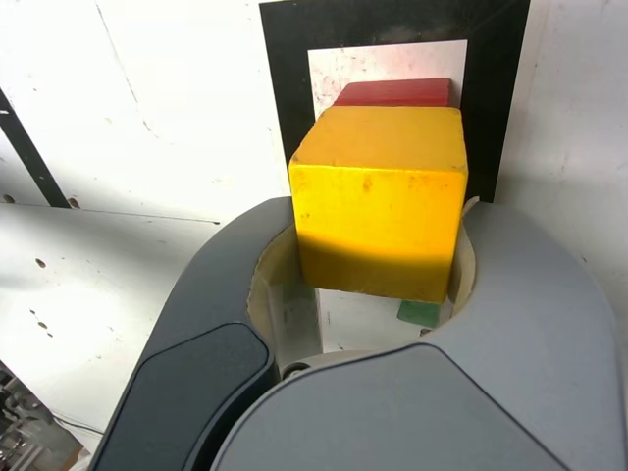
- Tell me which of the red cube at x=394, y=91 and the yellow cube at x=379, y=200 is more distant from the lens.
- The red cube.
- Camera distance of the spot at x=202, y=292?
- 8.5 cm.
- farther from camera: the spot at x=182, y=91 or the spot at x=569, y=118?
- The spot at x=182, y=91.
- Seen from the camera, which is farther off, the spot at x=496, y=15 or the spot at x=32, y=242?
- The spot at x=32, y=242.
